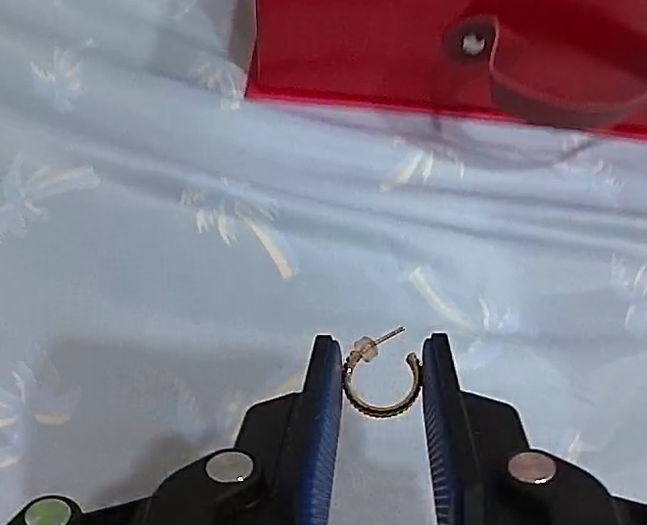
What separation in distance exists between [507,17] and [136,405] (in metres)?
0.207

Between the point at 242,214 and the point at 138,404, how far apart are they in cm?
8.7

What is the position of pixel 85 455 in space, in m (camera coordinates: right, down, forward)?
(-0.078, 0.064, 0.180)

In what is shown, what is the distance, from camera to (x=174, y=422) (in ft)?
0.624

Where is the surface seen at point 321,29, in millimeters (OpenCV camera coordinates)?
(-2, -98, 243)

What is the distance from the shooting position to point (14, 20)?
294 millimetres

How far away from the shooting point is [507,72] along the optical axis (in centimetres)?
25.3

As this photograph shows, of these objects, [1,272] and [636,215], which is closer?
[1,272]

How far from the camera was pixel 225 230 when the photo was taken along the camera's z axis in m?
0.233

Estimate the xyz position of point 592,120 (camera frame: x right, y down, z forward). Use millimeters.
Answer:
(116, -60, 237)

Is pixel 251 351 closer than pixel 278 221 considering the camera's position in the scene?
Yes

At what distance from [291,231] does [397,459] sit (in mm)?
97

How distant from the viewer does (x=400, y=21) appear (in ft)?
0.772

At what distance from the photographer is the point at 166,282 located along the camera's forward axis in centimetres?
21.9

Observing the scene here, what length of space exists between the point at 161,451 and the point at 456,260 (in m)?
0.132

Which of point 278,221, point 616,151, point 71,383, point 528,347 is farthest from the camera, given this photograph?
point 616,151

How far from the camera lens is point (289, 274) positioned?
22.5 centimetres

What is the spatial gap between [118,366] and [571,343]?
166 millimetres

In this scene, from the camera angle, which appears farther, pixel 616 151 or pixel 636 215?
pixel 616 151

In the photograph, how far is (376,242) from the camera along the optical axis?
0.775 feet

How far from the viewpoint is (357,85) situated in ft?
0.892

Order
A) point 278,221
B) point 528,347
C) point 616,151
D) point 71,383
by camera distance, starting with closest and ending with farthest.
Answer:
point 71,383
point 528,347
point 278,221
point 616,151

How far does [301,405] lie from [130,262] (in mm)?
146
